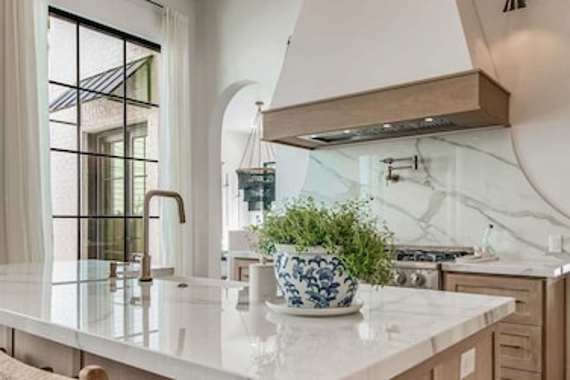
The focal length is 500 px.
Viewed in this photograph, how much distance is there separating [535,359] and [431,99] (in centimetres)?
151

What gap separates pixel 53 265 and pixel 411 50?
2.35 m

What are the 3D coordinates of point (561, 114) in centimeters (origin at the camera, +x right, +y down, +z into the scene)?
(166, -45, 304)

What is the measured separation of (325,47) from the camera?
3470mm

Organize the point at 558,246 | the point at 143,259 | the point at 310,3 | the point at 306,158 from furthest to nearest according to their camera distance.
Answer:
the point at 306,158 → the point at 310,3 → the point at 558,246 → the point at 143,259

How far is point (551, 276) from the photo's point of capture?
254 cm

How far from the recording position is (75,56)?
4.34m

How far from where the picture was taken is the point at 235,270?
13.3ft

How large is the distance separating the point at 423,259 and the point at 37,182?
282 centimetres

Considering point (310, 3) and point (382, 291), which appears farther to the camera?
point (310, 3)

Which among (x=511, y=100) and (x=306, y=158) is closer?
(x=511, y=100)

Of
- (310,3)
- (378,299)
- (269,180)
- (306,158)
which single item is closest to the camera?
(378,299)

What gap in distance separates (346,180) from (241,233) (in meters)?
1.03

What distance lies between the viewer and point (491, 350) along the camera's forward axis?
138 cm

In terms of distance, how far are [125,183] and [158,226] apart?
0.58 meters

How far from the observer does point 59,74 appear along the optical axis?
426 cm

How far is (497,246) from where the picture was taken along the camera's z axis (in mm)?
3183

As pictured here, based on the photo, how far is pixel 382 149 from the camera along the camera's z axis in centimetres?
377

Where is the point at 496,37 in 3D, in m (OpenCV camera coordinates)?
(1.37, -0.98, 3.30)

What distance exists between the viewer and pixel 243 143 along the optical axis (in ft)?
33.3

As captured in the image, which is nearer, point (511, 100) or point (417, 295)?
point (417, 295)

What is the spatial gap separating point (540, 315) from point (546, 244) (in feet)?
2.14

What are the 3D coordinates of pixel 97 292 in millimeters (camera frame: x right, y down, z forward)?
(-618, 342, 1645)
